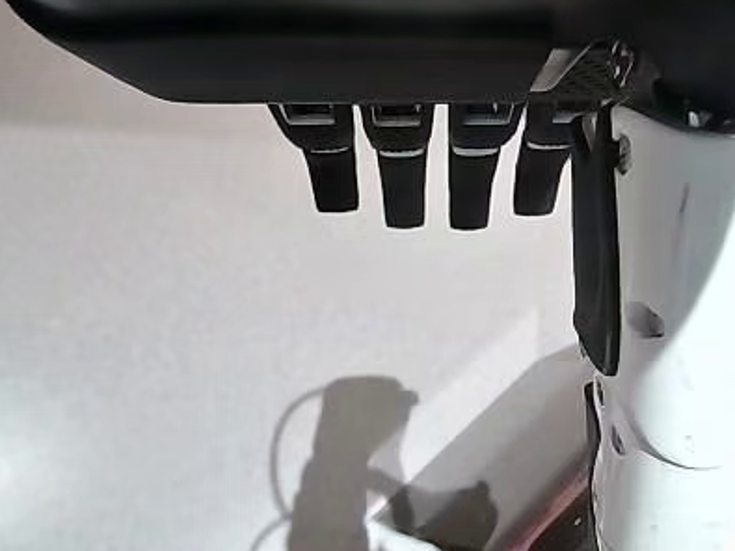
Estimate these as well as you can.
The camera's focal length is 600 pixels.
1. Along the viewing direction, how far away is the spot at <360, 218>? (Unit: centimeters)
72.8 cm
2. I'm checking: the spot at <121, 432> further than 100 cm from the camera? Answer yes or no.
no
3. depth from camera for the spot at <414, 484>
(Unit: centimeters)
60.3 cm
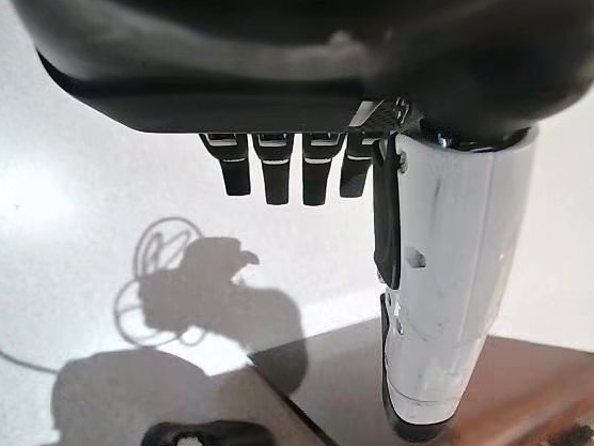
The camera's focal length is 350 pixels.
4. Along the viewing direction, how far away is the spot at <106, 421>? (Unit: centimeters)
43.6 cm
5. I'm checking: the spot at <56, 397> further than 20 cm from the camera? Answer yes or no.
yes
6. depth from camera for the spot at <104, 344>
(Unit: centimeters)
45.8 cm
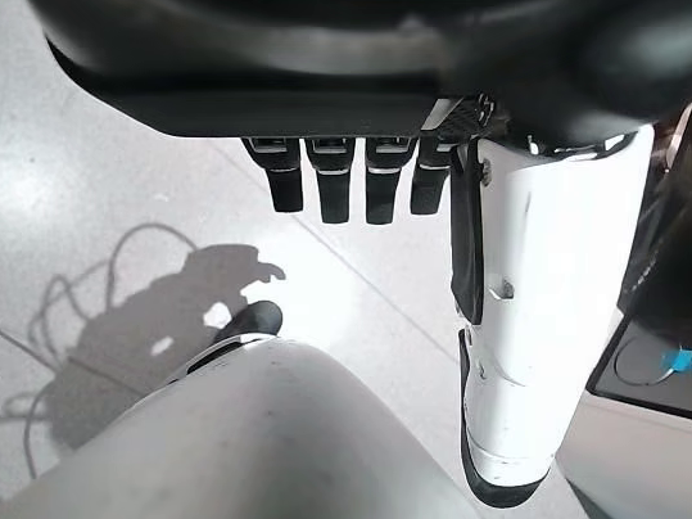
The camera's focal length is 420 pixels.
7. Along the viewing direction, how far away is the spot at <0, 460>? (Unit: centimeters)
56.4 cm
8. I'm checking: the spot at <656, 466> further than 20 cm from the camera? Answer yes or no.
yes
9. depth from camera for the spot at <239, 301>
(Unit: centimeters)
60.0 cm
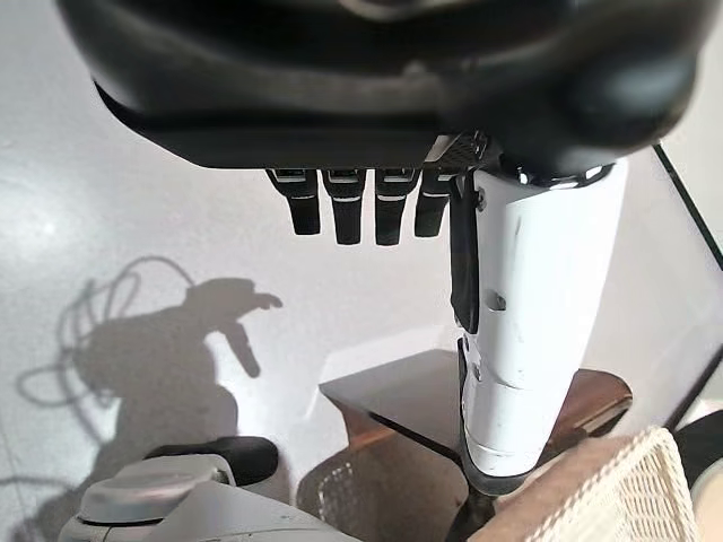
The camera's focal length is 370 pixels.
10. Along the viewing direction, how far away is the spot at <377, 271>? (Unit: centimeters)
75.1 cm
11. I'm checking: the spot at <707, 192> further than 70 cm from the camera? Answer yes or no.
yes
12. depth from camera for the spot at <141, 215>
(Unit: centimeters)
59.5 cm
